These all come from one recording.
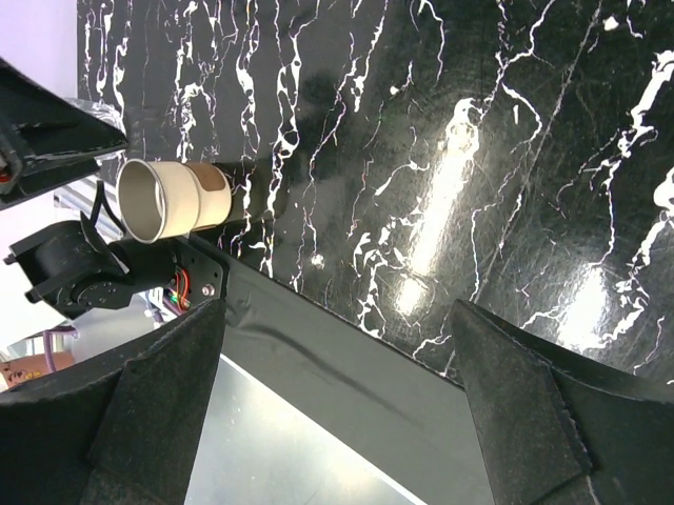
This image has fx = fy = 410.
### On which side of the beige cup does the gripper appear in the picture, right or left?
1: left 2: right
2

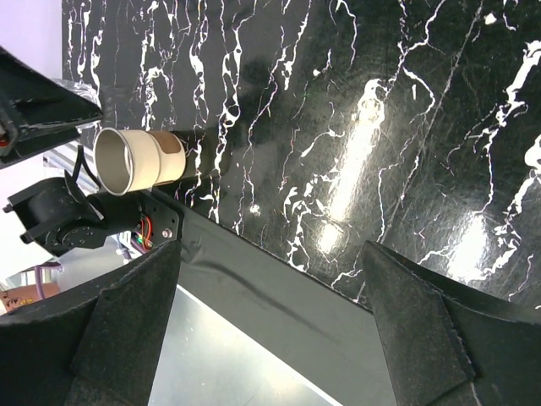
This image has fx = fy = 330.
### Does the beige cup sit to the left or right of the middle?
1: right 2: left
2

